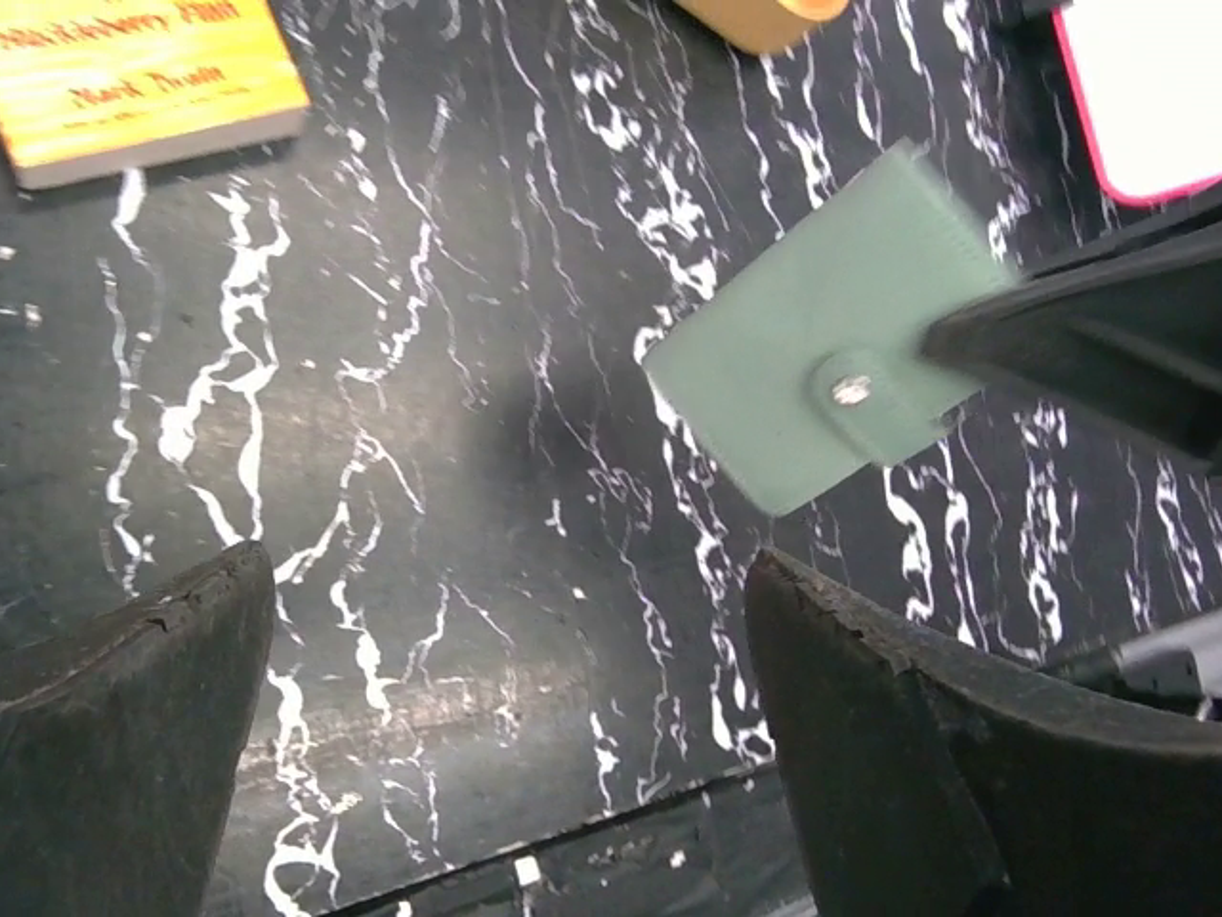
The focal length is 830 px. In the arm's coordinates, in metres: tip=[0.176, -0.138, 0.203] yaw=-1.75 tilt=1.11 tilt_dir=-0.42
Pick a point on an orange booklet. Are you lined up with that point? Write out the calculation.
Orange booklet: at (126, 85)
Spot straight below the gripper: (299, 591)
Offset right in the picture ≈ -0.075 m
Offset up in the picture ≈ 0.178 m
Picture right, in the arm's axes = (cos(yaw), sin(yaw)) = (cos(-1.75), sin(-1.75)) = (-0.178, -0.984)
Picture up, in the arm's axes = (-sin(yaw), cos(yaw)) = (0.984, -0.178)
Move = offset right × picture right + offset up × picture up = -0.075 × (-0.178, -0.984) + 0.178 × (0.984, -0.178) = (0.189, 0.042) m
Goal = tip + move = (0.176, -0.138) + (0.189, 0.042) = (0.365, -0.096) m
Distance to move = √(0.189² + 0.042²) = 0.194 m
Lined up (within 0.02 m)? 0.194 ≥ 0.02, so no
